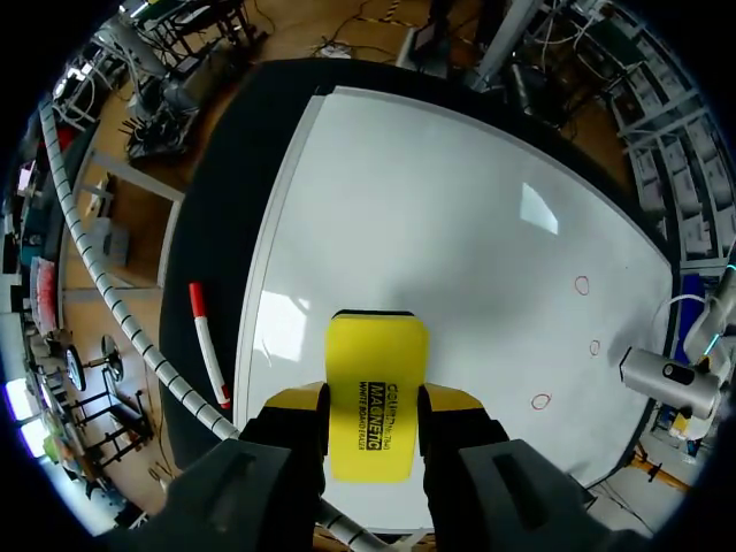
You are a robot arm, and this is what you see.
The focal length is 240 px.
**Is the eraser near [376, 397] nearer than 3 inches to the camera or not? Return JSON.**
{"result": false}

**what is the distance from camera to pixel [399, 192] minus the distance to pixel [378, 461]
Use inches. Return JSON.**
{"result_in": 4.8}

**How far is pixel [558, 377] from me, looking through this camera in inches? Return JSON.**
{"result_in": 9.0}

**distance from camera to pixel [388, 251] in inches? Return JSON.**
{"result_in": 8.7}

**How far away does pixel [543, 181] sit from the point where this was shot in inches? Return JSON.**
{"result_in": 9.0}

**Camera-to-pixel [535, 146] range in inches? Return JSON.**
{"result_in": 9.1}

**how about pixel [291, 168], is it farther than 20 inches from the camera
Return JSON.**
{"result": false}

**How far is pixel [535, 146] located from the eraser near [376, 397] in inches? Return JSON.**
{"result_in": 13.3}

